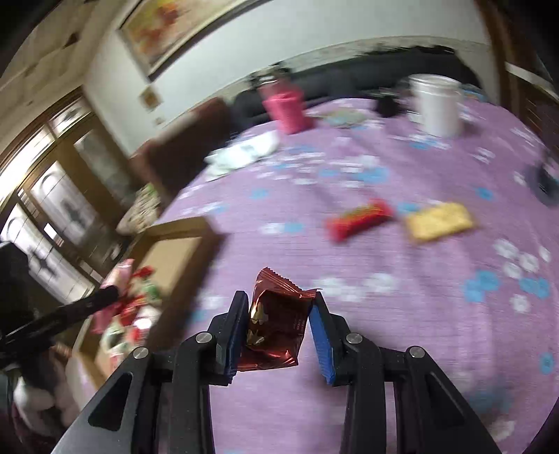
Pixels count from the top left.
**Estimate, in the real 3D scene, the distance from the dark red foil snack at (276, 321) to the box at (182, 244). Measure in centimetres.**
29.5cm

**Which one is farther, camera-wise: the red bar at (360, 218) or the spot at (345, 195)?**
the spot at (345, 195)

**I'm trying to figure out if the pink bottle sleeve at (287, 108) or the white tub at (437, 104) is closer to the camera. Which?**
the white tub

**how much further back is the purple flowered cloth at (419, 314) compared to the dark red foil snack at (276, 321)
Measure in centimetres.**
3.3cm

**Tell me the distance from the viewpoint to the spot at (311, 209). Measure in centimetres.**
27.0cm

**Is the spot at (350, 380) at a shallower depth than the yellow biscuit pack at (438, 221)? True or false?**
true

